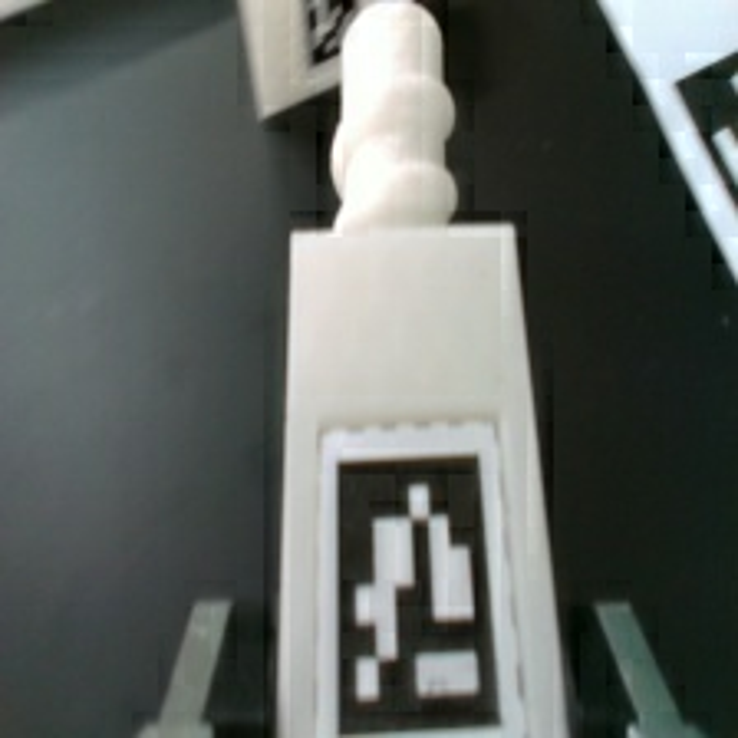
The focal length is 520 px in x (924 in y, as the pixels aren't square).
### Is it point (568, 100) or point (294, 663) that's farther from the camera?
Options: point (568, 100) | point (294, 663)
point (568, 100)

### Distance of the leg at (413, 364) from the lens?
Options: 10.7 cm | 7.0 cm
10.7 cm

### Based on this photo, what's the distance between point (294, 663) and the leg at (413, 364)?
Options: 4.0 cm | 2.0 cm
4.0 cm

### I need to know if point (472, 574) is closer than 6.9 cm to the camera.
Options: No | Yes
No

